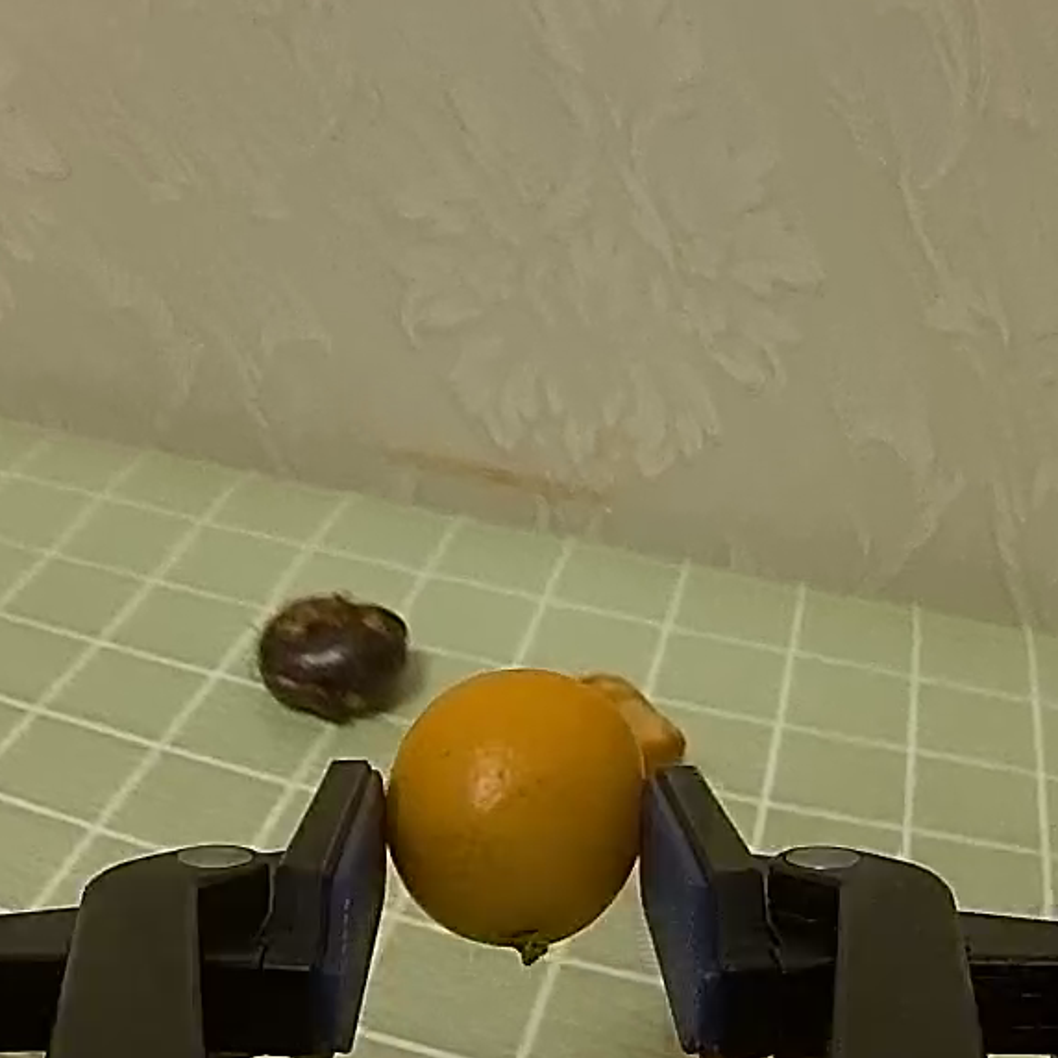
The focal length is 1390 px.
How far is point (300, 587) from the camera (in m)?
0.418
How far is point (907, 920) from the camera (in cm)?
8.9
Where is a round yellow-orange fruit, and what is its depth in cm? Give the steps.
Location: (520, 770)
Endpoints: (464, 937), (567, 677)
Apparent size = sqrt((567 - 464)**2 + (937 - 677)**2) = 280 px
True size ~ 3.0 cm
Distance = focal length * true size / apparent size = 1390 * 3.0 / 280 = 14.9 cm
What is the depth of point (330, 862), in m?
0.111
